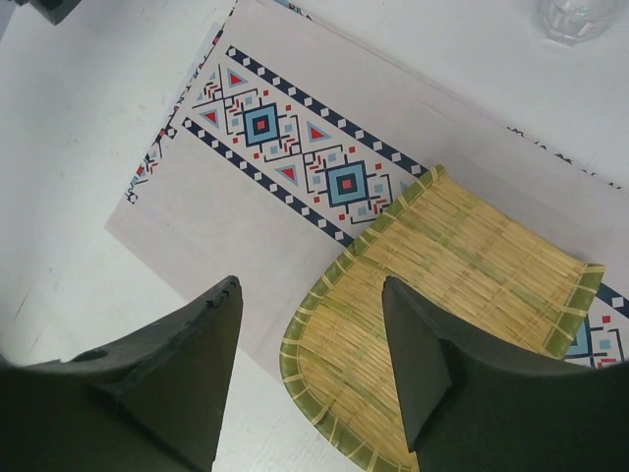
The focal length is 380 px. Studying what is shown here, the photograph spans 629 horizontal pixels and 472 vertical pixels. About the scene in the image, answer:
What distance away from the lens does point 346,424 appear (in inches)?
11.53

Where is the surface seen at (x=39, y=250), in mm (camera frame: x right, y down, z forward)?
(-310, 13, 425)

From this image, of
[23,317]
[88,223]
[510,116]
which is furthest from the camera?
[23,317]

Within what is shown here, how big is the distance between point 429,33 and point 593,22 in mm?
107

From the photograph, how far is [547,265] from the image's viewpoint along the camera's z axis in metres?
0.252

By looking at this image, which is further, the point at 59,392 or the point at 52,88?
the point at 52,88

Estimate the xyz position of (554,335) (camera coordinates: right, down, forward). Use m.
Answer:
(0.155, 0.063, 0.246)

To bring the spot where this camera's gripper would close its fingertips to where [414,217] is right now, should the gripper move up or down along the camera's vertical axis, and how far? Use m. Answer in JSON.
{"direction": "up", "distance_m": 0.033}

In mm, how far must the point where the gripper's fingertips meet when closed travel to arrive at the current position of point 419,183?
154

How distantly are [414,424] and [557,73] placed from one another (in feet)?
0.927

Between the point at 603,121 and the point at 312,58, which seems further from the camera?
the point at 312,58

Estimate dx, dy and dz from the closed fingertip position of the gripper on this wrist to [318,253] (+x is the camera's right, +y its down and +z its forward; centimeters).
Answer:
(0.4, -0.5, 17.5)

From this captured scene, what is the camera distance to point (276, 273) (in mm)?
337

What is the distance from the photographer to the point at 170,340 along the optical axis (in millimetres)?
83

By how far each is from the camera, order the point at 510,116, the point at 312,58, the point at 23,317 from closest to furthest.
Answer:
the point at 510,116 → the point at 312,58 → the point at 23,317

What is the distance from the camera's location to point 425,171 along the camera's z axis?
0.299 metres

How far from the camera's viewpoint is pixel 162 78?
1.232 ft

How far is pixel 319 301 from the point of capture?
11.56 inches

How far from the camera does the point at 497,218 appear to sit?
0.859 feet

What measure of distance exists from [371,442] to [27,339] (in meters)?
0.399

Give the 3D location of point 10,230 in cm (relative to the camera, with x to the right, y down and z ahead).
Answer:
(-35.5, -0.9, 44.0)

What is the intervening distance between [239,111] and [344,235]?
0.493 ft

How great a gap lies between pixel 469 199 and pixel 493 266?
0.165 feet

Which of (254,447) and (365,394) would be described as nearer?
(365,394)

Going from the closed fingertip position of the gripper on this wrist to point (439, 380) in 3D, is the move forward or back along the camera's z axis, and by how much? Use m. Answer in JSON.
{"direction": "back", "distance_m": 0.068}

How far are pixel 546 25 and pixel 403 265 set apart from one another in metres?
0.201

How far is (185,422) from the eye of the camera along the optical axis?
0.275 feet
